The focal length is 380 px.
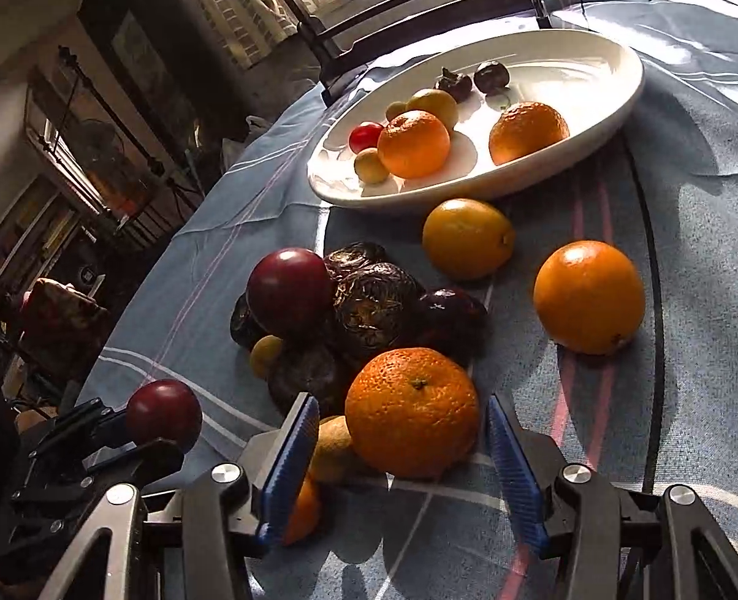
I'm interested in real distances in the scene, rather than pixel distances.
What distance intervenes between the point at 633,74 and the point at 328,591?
0.967 feet

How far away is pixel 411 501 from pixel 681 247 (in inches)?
5.59

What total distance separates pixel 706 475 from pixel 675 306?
0.064 metres

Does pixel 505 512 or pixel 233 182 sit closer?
pixel 505 512

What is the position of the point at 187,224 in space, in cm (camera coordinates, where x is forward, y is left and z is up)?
(48.5, 25.8, 10.6)

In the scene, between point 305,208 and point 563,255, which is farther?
point 305,208

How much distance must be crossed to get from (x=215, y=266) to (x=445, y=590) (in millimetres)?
336

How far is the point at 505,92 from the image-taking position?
257mm

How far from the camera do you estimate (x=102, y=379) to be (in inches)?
13.60

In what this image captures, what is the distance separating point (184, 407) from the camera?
0.486 ft

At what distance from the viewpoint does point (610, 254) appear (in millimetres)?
99

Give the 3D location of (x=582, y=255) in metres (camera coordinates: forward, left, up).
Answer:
(0.103, -0.066, 0.014)

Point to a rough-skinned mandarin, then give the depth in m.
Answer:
(412, 412), 0.105 m

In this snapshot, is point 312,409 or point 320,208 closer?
point 312,409

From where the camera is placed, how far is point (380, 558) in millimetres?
105

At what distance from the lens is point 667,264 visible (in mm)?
114

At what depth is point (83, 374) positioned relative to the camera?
7.507ft

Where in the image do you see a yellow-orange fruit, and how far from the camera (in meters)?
(467, 239), 0.148 meters

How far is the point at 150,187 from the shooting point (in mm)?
2165
